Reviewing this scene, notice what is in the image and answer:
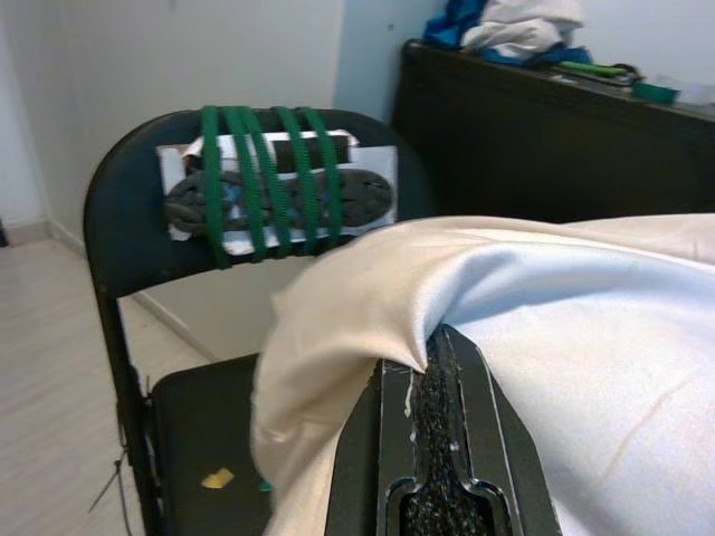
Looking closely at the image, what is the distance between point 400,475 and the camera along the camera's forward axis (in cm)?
6.8

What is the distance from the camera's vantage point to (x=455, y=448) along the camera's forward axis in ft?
0.234

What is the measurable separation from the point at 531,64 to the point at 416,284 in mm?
662

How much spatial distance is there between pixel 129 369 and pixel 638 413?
50.7 cm

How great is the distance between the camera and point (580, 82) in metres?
0.588

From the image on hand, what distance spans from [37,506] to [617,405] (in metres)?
1.049

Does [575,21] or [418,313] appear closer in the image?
[418,313]

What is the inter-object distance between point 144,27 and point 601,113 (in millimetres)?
746

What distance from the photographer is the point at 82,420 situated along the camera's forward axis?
0.944 meters

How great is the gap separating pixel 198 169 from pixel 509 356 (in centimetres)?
43.0

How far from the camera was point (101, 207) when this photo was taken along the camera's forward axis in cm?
44.8

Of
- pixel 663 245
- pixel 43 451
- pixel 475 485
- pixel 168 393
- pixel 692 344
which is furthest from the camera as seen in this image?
pixel 43 451

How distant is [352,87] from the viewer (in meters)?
0.631

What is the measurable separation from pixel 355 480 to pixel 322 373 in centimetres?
4.4

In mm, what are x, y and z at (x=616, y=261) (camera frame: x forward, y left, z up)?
(115, -64, 2)

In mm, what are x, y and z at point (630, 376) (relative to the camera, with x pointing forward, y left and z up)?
(98, -58, -23)

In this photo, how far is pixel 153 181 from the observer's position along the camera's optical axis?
45.9 centimetres

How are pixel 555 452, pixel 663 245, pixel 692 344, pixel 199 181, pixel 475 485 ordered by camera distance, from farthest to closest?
pixel 199 181 → pixel 663 245 → pixel 692 344 → pixel 555 452 → pixel 475 485

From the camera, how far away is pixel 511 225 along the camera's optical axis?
138 mm

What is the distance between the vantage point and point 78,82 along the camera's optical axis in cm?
94.4

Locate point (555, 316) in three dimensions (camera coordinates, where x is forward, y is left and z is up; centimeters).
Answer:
(11.0, -4.7, -1.2)

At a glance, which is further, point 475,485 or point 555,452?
point 555,452
